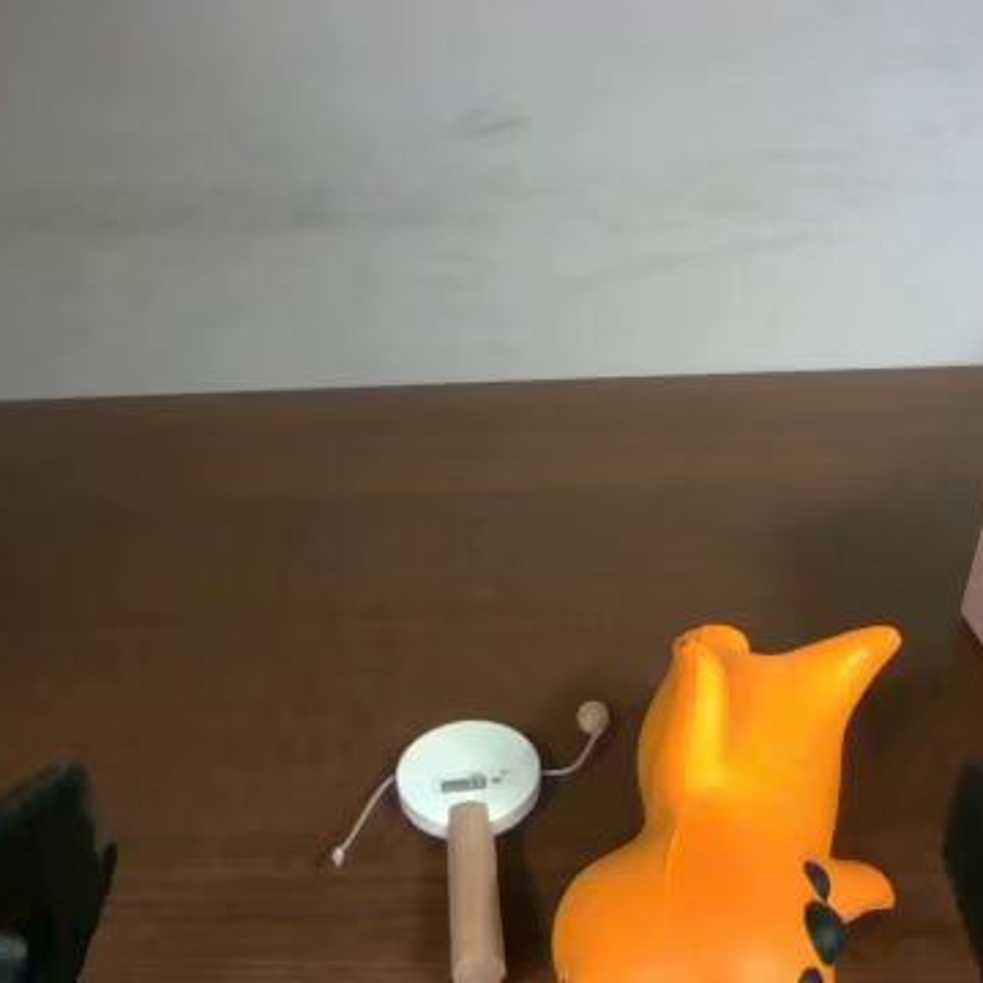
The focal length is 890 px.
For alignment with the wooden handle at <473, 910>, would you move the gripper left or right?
Left

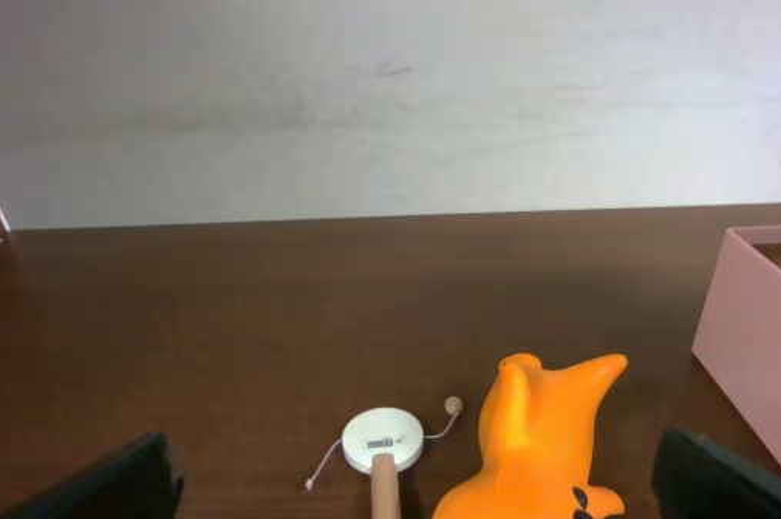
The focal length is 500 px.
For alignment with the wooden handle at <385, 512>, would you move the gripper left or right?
Left

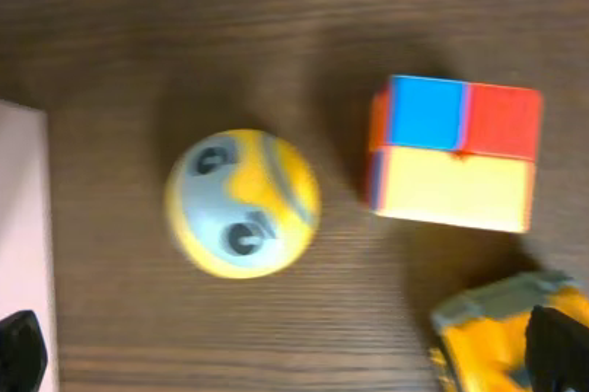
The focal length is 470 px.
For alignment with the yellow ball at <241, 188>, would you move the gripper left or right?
Left

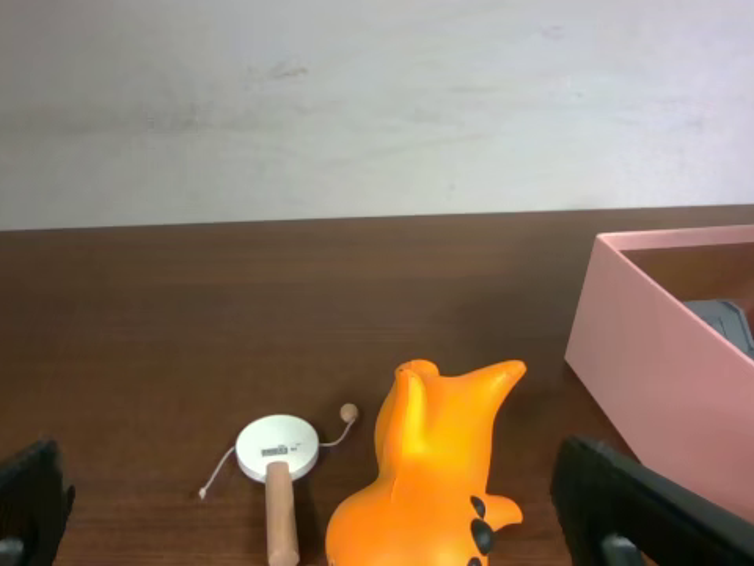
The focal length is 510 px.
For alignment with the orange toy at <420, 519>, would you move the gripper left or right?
Right

